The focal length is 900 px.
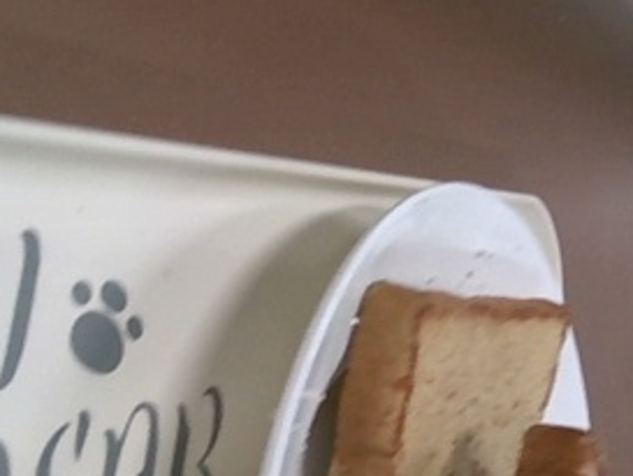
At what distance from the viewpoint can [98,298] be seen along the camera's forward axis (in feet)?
0.61

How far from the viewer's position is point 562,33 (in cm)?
49.9

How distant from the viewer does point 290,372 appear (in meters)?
0.22

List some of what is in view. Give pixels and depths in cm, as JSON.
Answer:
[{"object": "plate", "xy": [469, 235], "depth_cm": 29.4}]

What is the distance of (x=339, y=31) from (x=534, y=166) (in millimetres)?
187

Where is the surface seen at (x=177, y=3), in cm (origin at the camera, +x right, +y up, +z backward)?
(-3.3, 5.6, -21.8)

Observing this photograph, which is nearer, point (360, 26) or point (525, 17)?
point (360, 26)

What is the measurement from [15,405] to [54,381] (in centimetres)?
1.0

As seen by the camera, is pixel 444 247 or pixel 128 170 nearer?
pixel 128 170

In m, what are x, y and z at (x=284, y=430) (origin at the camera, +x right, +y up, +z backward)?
(-0.008, -0.048, -0.223)

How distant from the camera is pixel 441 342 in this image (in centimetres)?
23.1

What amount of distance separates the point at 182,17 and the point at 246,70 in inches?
1.06

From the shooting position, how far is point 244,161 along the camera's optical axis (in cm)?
23.6

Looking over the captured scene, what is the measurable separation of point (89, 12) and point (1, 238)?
5.5 centimetres

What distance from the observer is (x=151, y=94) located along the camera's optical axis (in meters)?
0.21

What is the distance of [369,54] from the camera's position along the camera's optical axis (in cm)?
30.2

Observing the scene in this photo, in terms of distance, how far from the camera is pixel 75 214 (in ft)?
0.60
